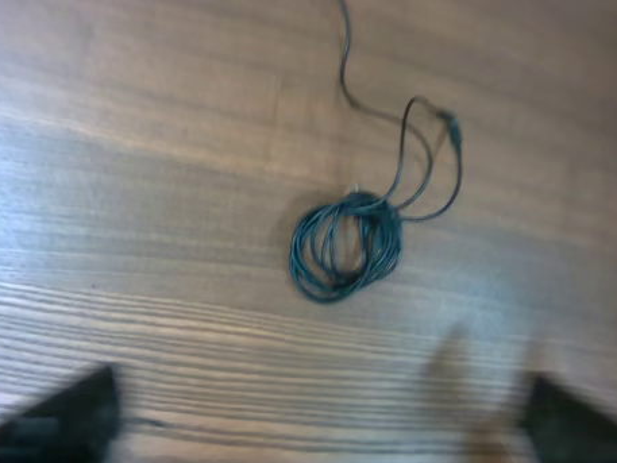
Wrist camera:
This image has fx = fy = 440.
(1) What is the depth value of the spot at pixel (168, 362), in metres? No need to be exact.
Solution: about 0.37 m
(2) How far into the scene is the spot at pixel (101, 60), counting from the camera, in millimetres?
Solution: about 373 mm
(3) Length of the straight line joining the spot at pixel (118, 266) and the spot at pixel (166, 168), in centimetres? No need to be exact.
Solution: about 9 cm
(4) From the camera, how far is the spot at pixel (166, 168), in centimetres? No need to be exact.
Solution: about 38 cm
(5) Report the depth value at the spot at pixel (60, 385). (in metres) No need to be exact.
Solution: about 0.34 m
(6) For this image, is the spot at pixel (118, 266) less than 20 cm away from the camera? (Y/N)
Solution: N
